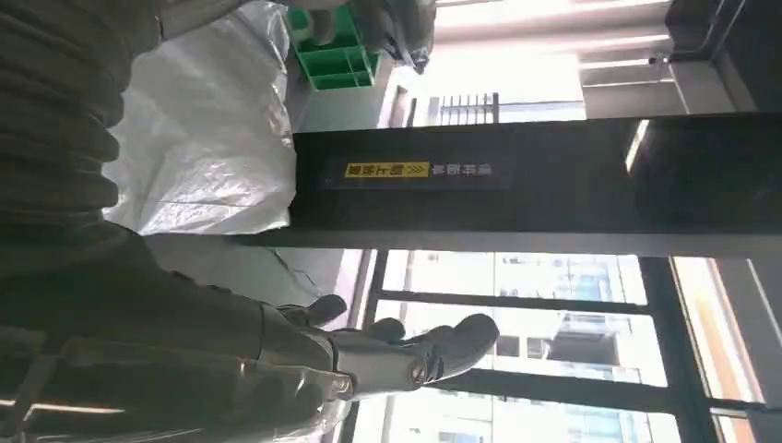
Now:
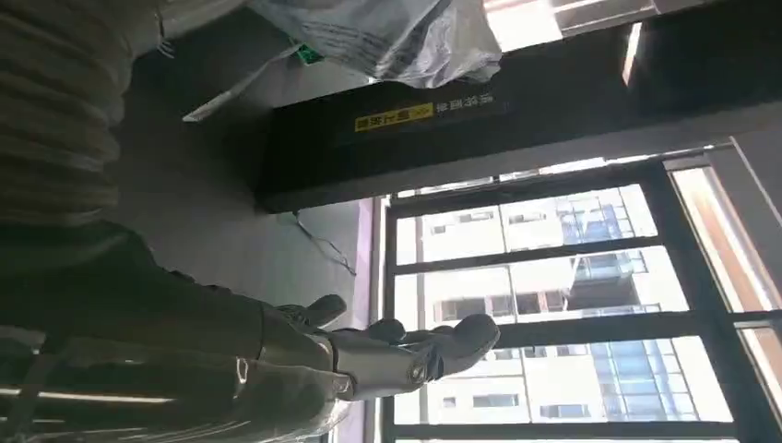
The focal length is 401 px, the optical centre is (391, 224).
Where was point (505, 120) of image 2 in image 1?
[500, 197]
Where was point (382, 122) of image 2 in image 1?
[374, 173]
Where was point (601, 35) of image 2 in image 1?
[612, 126]
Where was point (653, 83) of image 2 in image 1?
[657, 188]
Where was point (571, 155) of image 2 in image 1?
[561, 246]
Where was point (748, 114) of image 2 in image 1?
[749, 241]
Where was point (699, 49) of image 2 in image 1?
[708, 161]
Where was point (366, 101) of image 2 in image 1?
[360, 145]
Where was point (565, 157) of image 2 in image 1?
[555, 247]
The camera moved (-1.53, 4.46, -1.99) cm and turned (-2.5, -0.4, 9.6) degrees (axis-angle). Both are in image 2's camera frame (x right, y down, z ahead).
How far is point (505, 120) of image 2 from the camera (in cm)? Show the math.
Match in image 1: (500, 197)
Lens distortion: small
Corrected for the turn = (500, 197) rotated by (2.5, 0.4, -9.6) degrees = (496, 161)
Disparity in y = 161 - 120 = 41 px
Pixels from centre = 161 - 224 = -63 px
Depth = (focal length * move down - pixels from centre * move ahead) / disparity = (401 * 4.46 - (-63) * (-1.99)) / 41 = (1788.46 - 125.37) / 41 = 1663.09 / 41 = 40.6 cm
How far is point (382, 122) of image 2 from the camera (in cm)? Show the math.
Match in image 1: (374, 173)
Lens distortion: small
Corrected for the turn = (374, 173) rotated by (2.5, 0.4, -9.6) degrees = (367, 159)
Disparity in y = 159 - 122 = 37 px
Pixels from centre = 159 - 224 = -65 px
Depth = (focal length * move down - pixels from centre * move ahead) / disparity = (401 * 4.46 - (-65) * (-1.99)) / 37 = (1788.46 - 129.35) / 37 = 1659.11 / 37 = 44.8 cm
